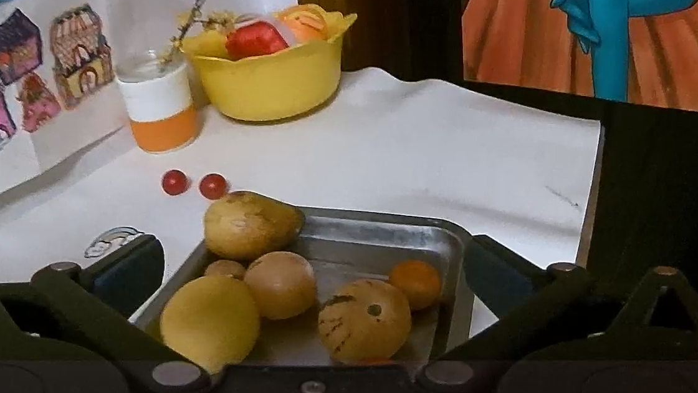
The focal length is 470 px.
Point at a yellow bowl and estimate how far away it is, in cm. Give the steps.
Location: (285, 83)
Edge pixels: (201, 82), (340, 61)
Size in pixels = √((340 - 201)² + (82 - 61)²) = 141 px
Physical size ≈ 16.3 cm
Depth = focal length · physical size / size in pixels = 470 · 16.3 / 141 = 54.3 cm
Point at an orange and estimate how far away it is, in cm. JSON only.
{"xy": [414, 278], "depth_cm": 27.3}
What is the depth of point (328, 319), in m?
0.236
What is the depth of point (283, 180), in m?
0.446
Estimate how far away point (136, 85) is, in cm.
47.6
